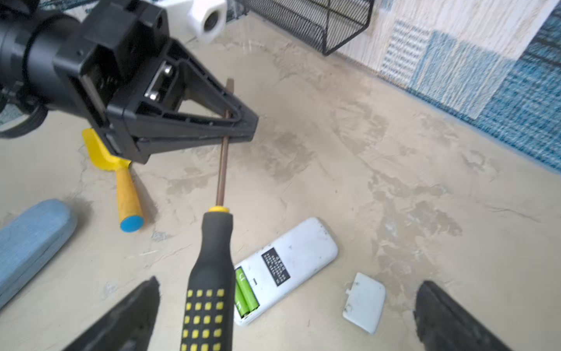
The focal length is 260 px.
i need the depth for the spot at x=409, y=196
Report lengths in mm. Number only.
368
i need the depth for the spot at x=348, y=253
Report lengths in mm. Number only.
328
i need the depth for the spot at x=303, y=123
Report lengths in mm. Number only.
448
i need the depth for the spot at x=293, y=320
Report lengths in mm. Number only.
292
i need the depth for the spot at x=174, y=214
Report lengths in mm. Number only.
362
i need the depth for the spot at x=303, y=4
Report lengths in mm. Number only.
559
